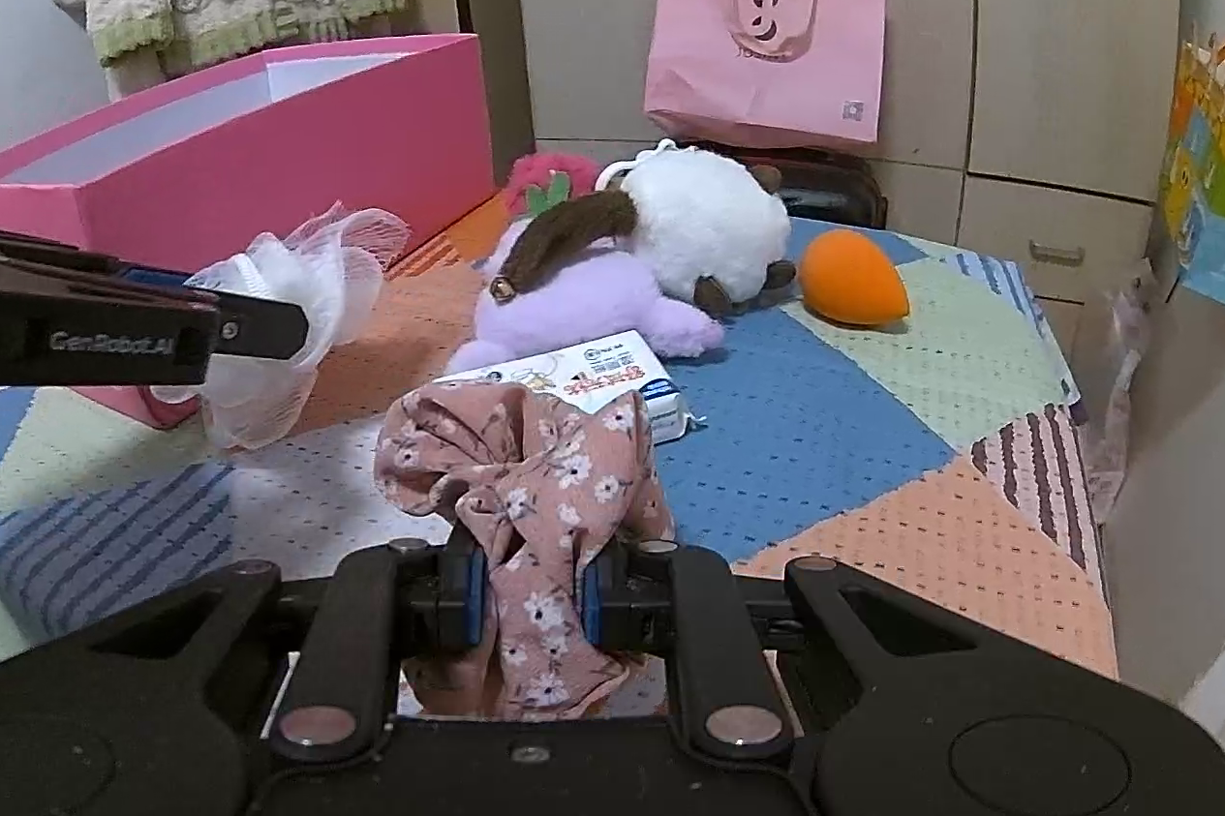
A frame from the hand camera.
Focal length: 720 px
Which way should the camera pan to push the pink box seen at 182,170 out of the frame as quickly as possible: left or right?
=> right
Which way should the camera turn, left or right, for the sponge to still be visible after whatever is at the centre of the current view has left the frame?
=> right
